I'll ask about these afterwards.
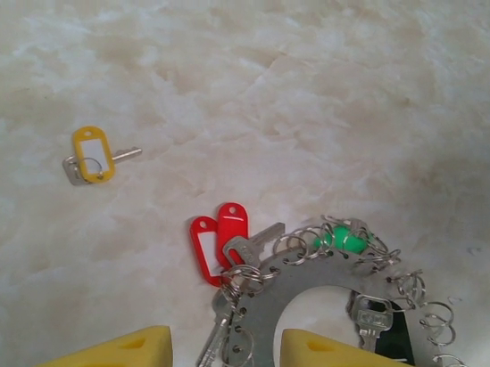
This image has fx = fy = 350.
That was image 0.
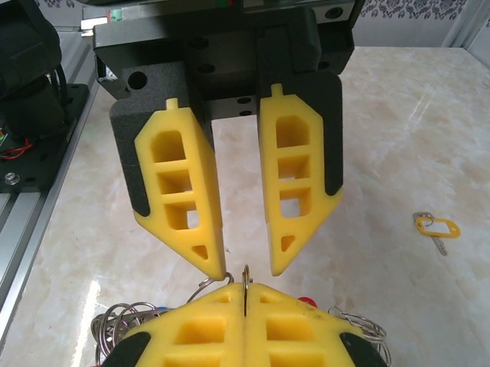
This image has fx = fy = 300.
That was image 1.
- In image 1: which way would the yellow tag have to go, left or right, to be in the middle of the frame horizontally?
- left
